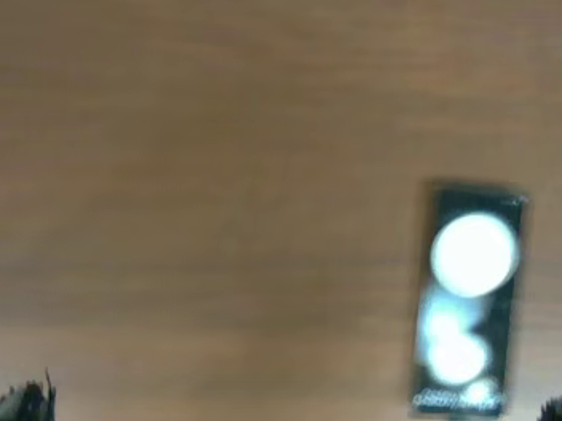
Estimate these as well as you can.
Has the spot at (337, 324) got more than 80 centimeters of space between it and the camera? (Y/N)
N
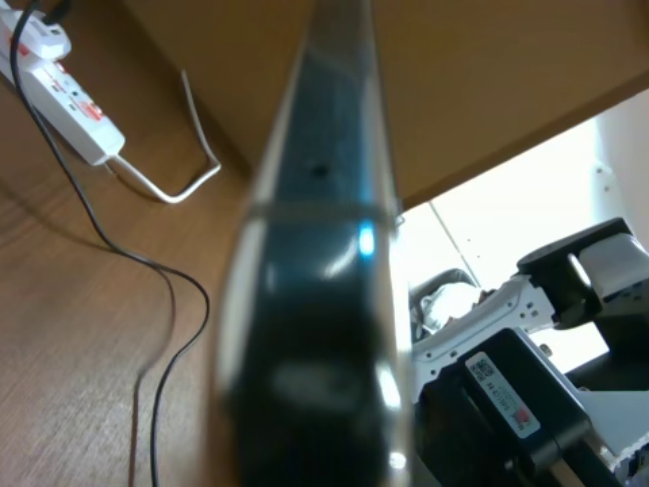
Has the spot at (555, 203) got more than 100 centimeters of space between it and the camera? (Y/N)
Y
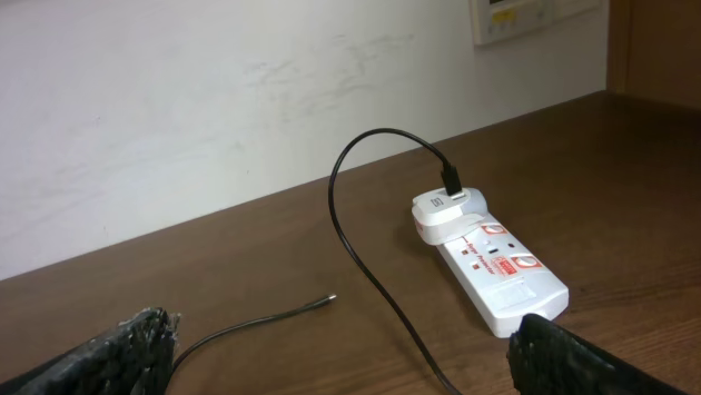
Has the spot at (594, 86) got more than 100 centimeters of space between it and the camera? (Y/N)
N
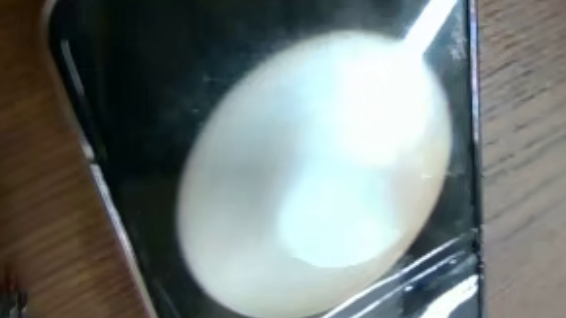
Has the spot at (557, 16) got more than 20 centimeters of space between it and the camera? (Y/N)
N
